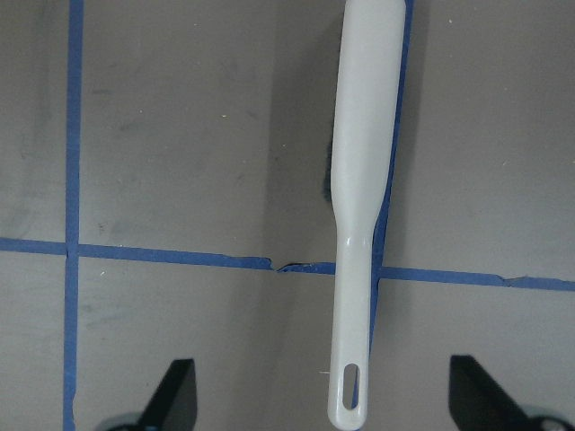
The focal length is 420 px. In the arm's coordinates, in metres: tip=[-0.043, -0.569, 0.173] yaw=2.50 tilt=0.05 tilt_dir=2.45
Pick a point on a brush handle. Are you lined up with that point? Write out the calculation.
Brush handle: at (372, 36)
Spot straight below the gripper: (294, 268)
Error right in the image ≈ 0.047 m
Error up in the image ≈ 0.160 m
Image right, in the arm's axes = (cos(yaw), sin(yaw)) = (cos(2.50), sin(2.50)) = (-0.801, 0.598)
Image up, in the arm's axes = (-sin(yaw), cos(yaw)) = (-0.598, -0.801)
Move = error right * image right + error up * image up = 0.047 * (-0.801, 0.598) + 0.160 * (-0.598, -0.801) = (-0.133, -0.100) m
New position = tip + move = (-0.043, -0.569) + (-0.133, -0.100) = (-0.176, -0.669) m
Distance to move = sqrt((-0.133)^2 + (-0.100)^2) = 0.166 m
Lined up (within 0.02 m)? 0.166 >= 0.02, so no
